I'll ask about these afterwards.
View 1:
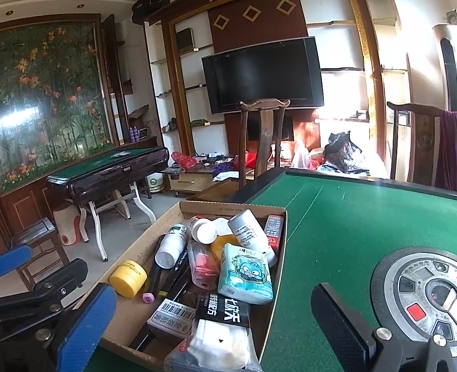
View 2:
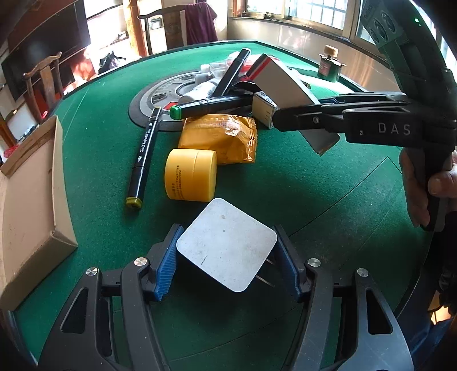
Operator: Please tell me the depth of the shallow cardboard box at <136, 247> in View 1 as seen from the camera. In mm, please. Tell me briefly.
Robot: It's about 315 mm away.
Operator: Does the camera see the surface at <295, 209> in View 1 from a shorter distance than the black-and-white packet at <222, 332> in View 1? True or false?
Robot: false
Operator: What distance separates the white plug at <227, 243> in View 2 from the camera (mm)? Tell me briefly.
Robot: It's roughly 95 mm from the lens.
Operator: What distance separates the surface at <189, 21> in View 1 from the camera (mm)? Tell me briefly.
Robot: It's 2402 mm away.
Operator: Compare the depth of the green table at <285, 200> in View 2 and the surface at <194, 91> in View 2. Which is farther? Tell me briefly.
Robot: The surface at <194, 91> in View 2 is farther.
